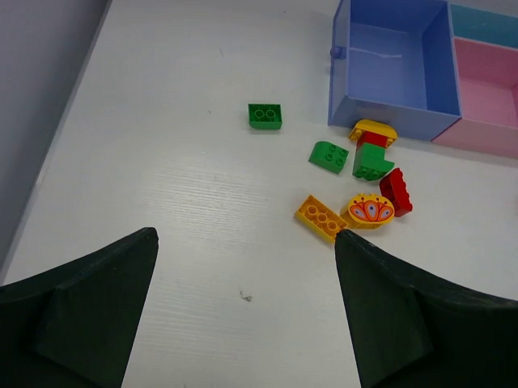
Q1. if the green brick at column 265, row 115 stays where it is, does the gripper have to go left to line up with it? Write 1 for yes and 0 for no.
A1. 0

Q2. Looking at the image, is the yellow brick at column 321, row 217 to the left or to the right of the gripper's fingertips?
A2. Right

